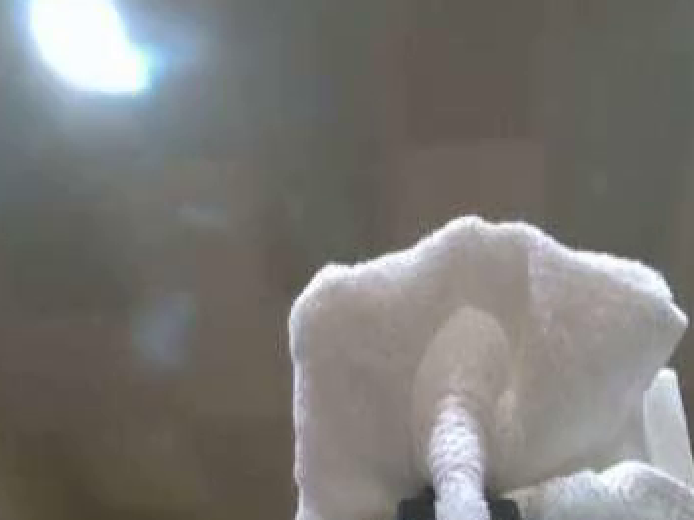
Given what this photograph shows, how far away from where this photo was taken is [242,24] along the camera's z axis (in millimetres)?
1067

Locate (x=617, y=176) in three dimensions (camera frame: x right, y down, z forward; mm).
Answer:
(511, -119, 1161)

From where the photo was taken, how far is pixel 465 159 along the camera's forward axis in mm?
1161

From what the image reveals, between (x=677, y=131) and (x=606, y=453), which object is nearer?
(x=606, y=453)

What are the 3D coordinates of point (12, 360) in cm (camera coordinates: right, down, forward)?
(-71.7, 16.6, 147.0)

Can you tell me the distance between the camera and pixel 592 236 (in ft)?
4.101

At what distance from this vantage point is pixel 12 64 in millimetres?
1126

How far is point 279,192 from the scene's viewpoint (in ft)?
4.006

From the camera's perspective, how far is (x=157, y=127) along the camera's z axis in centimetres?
116.7

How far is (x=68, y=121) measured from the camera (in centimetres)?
117.2

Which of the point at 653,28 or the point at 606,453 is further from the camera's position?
the point at 653,28

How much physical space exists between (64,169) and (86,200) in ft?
0.188

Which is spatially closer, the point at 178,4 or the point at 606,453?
the point at 606,453

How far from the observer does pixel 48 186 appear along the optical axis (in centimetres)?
124.2

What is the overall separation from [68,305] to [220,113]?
49.6 centimetres

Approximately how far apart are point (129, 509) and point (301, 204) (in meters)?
0.900

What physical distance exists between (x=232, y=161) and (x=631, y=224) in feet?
2.519

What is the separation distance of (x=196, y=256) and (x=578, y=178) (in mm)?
747

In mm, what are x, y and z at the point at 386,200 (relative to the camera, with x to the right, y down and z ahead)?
(79, -84, 1217)

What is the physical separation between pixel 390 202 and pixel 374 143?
0.101m

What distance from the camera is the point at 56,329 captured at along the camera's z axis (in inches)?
55.80
